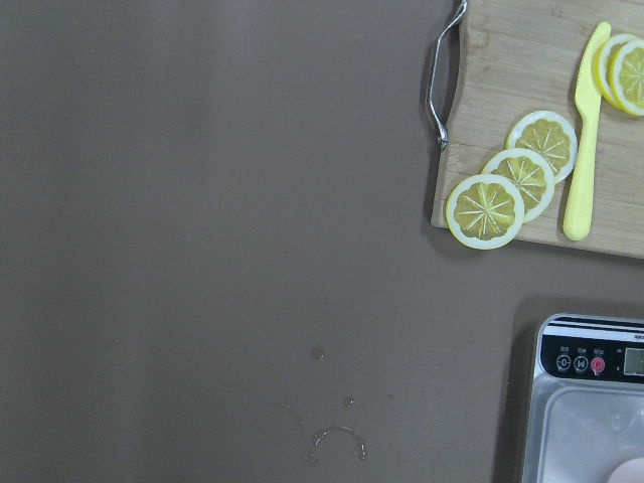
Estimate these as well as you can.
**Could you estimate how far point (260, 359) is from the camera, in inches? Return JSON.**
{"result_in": 14.3}

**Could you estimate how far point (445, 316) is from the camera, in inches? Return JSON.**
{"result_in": 14.8}

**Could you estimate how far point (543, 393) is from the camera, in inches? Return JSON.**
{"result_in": 14.1}

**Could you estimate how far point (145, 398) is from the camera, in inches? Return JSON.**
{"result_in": 13.9}

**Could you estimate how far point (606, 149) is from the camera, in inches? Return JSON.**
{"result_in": 14.6}

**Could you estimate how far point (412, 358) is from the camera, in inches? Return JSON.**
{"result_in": 14.8}

